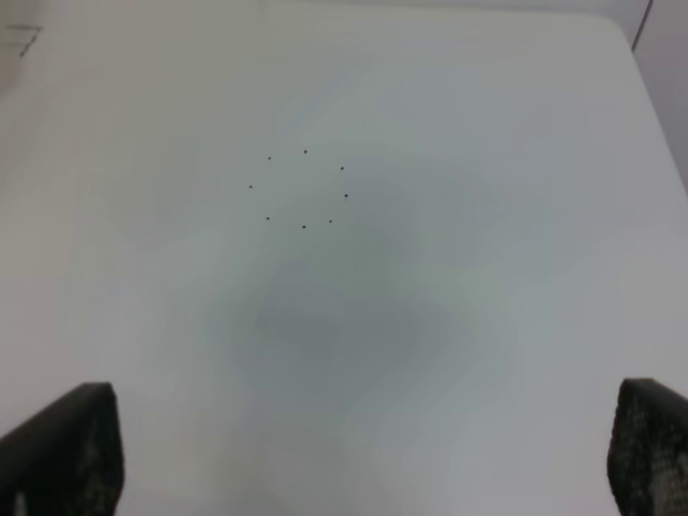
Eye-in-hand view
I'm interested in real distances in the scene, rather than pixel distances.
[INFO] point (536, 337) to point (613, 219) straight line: 13.3 centimeters.
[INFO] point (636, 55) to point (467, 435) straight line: 51.6 centimeters.
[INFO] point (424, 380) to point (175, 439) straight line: 15.5 centimeters.
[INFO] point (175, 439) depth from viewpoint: 38.7 centimeters.
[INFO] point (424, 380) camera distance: 41.5 centimeters.
